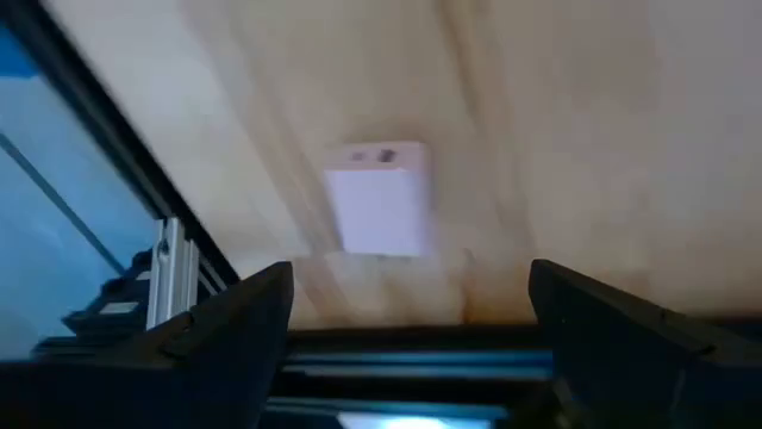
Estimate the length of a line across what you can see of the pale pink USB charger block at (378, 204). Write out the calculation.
Physical span ≈ 5.2 cm
Endpoints: (378, 143), (378, 254)
Apparent span = 254 − 143 = 111 px
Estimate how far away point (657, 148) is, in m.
0.147
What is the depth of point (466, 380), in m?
0.238
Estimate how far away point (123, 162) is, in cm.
21.7
